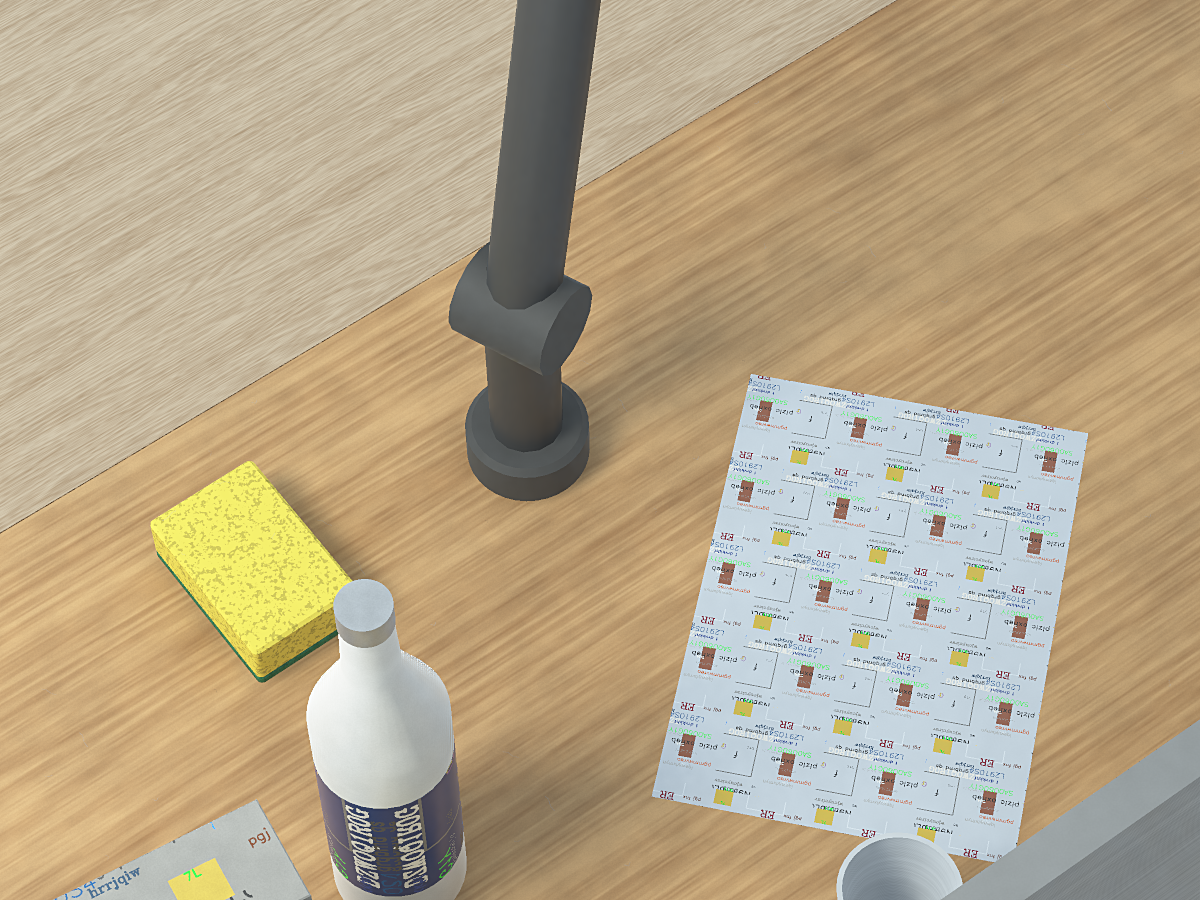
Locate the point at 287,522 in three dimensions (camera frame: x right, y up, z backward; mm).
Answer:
(-185, -43, -2093)

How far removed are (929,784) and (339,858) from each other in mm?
346

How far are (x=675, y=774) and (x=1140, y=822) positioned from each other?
24.44 inches

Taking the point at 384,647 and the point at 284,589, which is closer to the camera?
the point at 384,647

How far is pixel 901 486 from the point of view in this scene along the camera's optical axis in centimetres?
214.5

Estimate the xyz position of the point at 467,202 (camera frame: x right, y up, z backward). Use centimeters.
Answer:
(-11.8, 22.1, -316.0)

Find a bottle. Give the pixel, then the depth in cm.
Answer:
[385, 760], 183.2 cm

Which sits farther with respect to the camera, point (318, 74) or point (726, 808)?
point (318, 74)

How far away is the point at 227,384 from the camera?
3.06 meters

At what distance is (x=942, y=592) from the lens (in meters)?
2.11

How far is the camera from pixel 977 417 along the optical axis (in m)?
2.17

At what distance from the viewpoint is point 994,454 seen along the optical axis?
2156mm

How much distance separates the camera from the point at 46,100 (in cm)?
322.7

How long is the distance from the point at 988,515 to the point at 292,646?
426mm

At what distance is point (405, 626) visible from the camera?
6.884 feet

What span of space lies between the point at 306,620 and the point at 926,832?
1.242 ft

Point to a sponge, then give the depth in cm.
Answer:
(252, 569), 207.7 cm

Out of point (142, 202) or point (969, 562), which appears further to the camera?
point (142, 202)

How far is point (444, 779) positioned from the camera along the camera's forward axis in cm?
188.2
